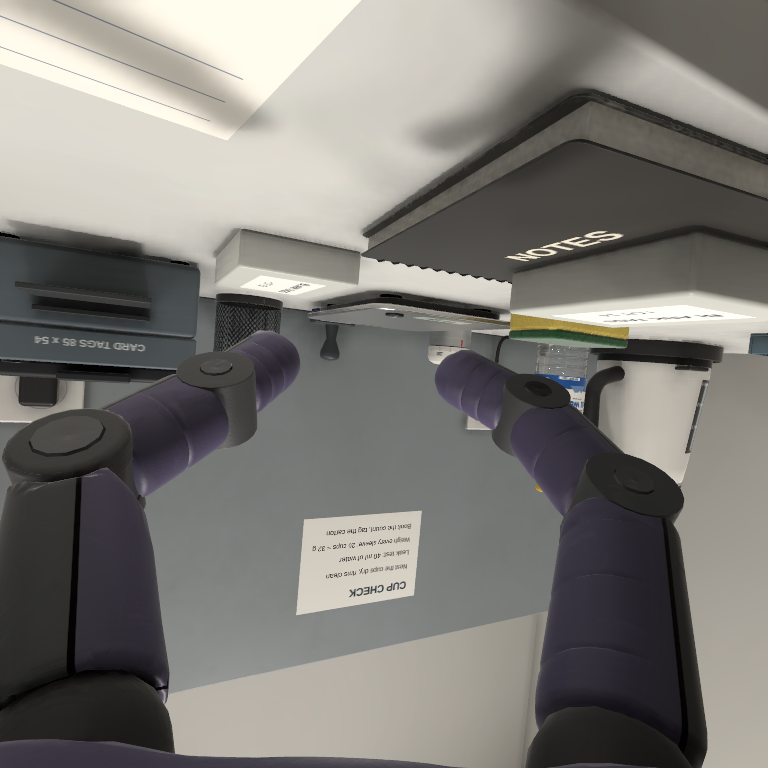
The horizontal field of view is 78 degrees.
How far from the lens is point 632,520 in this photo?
8.0 centimetres

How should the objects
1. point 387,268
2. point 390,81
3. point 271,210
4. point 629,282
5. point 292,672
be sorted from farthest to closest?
point 292,672, point 387,268, point 271,210, point 629,282, point 390,81

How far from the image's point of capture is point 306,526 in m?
0.728

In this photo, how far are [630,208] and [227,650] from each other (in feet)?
2.503

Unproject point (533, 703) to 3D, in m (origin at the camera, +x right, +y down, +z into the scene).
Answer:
(0.422, 0.903, 1.347)

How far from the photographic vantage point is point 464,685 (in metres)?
1.253

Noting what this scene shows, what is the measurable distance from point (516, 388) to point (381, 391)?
25.61 inches

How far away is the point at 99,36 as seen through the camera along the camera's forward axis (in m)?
0.100

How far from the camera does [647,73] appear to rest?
3.84 inches

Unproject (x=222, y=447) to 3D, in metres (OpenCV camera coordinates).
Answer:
(-0.038, 0.015, 0.112)

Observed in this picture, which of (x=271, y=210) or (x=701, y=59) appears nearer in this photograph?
(x=701, y=59)

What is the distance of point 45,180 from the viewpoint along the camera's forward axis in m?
0.202

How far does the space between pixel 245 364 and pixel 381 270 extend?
24.0 centimetres

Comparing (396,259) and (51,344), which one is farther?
(51,344)

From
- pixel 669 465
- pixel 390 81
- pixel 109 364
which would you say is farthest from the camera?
pixel 669 465

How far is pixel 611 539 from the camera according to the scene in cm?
7.6

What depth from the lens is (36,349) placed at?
0.329 m

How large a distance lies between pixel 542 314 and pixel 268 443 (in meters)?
0.533

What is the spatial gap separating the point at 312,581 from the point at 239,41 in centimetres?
74.9

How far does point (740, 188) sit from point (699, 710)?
126mm

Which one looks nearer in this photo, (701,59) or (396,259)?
(701,59)

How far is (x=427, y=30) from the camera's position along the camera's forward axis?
91 mm

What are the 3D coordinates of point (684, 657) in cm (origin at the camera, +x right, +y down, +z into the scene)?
(3.8, 3.5, 6.1)
